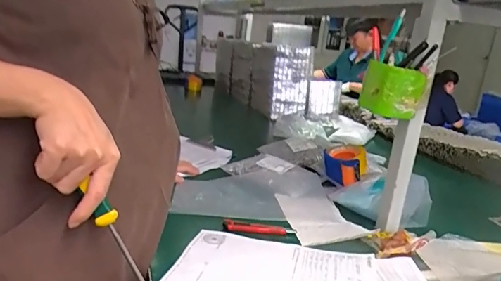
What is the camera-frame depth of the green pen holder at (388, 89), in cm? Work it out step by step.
Opposite edges: (363, 81), (422, 96)
Real size parallel to the image plane ≈ 10.2 cm
Size in the image = √((422 − 363)² + (96 − 81)²) = 61 px
Focal length ≈ 420 px
Distance = focal length × real size ÷ size in the image = 420 × 10.2 ÷ 61 = 70.2 cm
